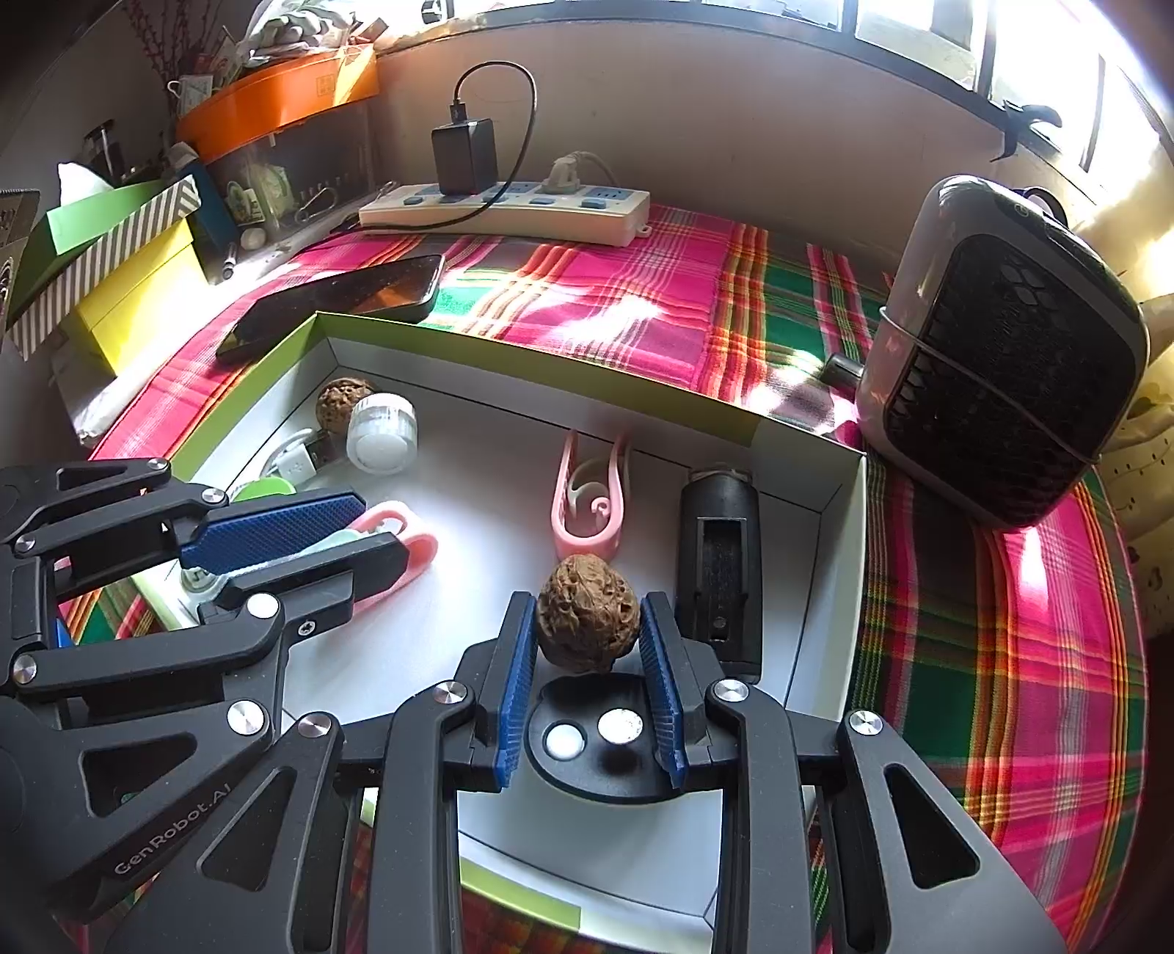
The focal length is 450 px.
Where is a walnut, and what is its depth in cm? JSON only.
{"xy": [588, 610], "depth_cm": 10.2}
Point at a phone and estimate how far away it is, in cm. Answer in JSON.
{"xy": [401, 289], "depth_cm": 23.5}
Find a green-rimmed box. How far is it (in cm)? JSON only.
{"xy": [621, 875], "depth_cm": 8.7}
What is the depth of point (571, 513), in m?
0.138
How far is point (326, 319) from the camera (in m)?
0.179
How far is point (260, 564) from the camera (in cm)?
10.2
